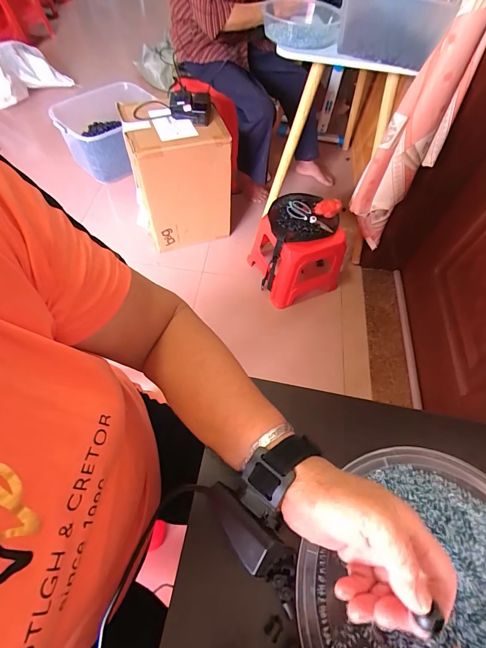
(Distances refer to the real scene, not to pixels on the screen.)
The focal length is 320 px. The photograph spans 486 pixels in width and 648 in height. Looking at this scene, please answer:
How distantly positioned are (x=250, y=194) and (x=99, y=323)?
1527 mm

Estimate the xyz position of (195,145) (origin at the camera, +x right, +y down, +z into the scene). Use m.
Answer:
(-0.163, -0.615, 1.104)

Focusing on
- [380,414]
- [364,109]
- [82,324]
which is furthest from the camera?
[364,109]

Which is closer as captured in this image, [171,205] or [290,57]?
[290,57]

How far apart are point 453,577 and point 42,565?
26.8 centimetres

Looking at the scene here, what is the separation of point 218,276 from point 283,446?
1.213 metres

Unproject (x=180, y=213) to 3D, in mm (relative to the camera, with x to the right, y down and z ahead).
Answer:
(-262, -464, 1347)

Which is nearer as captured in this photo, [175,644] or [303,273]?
[175,644]

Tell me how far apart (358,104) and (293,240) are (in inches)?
45.64

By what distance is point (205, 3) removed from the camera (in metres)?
1.096

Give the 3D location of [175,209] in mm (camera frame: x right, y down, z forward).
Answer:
(-275, -469, 1307)

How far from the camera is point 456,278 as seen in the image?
104.0cm

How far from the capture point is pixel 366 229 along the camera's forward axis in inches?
50.69

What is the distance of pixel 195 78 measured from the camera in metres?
1.316

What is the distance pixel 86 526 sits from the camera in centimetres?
24.0

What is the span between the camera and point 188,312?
0.348 metres

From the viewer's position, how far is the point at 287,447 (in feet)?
0.827

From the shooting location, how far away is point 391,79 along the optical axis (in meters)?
0.923

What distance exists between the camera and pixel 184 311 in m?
0.347

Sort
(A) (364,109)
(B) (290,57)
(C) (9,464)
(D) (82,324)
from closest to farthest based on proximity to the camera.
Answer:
(C) (9,464) → (D) (82,324) → (B) (290,57) → (A) (364,109)

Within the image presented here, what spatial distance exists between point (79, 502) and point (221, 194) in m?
1.269

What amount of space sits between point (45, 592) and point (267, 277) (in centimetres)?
117.2

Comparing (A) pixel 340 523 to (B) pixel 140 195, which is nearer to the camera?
(A) pixel 340 523
